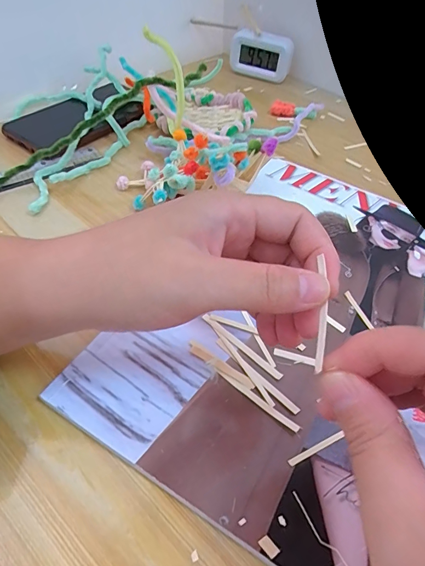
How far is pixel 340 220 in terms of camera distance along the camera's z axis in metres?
0.346

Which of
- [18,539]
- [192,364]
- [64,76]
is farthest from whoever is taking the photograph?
[64,76]

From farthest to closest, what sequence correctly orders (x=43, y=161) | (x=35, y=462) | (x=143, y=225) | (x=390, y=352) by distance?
(x=43, y=161), (x=35, y=462), (x=143, y=225), (x=390, y=352)

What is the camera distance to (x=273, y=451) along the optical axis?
210 millimetres

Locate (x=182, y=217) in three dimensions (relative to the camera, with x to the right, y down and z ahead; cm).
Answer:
(-1.3, -2.7, 15.5)

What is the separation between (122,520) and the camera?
18.7 centimetres

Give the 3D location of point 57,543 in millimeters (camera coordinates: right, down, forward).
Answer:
(-74, 125, 179)

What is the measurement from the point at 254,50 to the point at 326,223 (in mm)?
335

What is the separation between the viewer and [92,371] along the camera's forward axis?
0.746ft

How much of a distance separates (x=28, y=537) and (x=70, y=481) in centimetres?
2.8

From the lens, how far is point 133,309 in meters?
0.148

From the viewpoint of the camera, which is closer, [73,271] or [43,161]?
[73,271]

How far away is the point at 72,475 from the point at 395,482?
0.159 metres

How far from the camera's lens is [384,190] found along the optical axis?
1.275ft

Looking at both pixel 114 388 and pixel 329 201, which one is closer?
pixel 114 388

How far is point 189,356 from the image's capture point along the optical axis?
0.798ft

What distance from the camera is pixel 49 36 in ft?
1.217

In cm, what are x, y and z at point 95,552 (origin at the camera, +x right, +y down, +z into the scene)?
(-5.5, 12.8, 17.8)

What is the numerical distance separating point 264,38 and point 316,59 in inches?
3.61

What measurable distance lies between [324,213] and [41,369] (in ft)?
0.885

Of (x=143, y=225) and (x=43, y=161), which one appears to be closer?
(x=143, y=225)

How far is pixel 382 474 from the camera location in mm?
119

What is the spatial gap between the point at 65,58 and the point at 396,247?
1.348 feet
